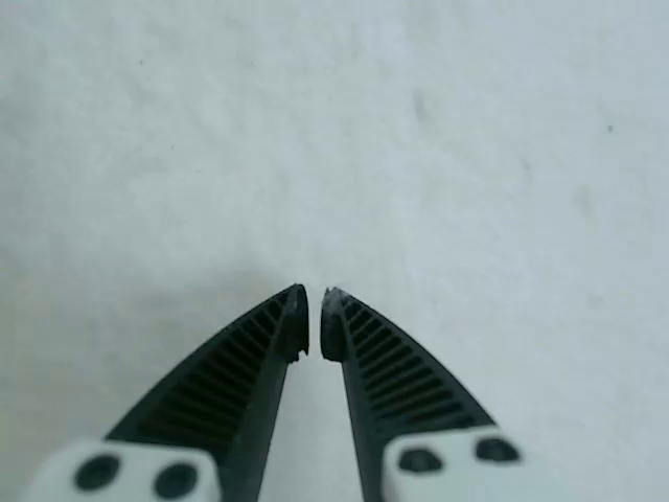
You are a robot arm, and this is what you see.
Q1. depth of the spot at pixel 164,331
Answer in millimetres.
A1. 156 millimetres.

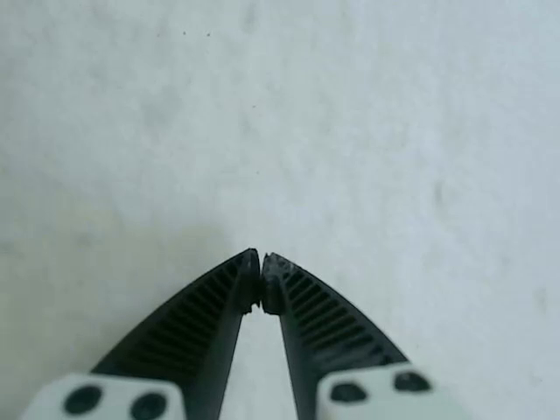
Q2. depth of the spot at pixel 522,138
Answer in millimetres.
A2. 228 millimetres.

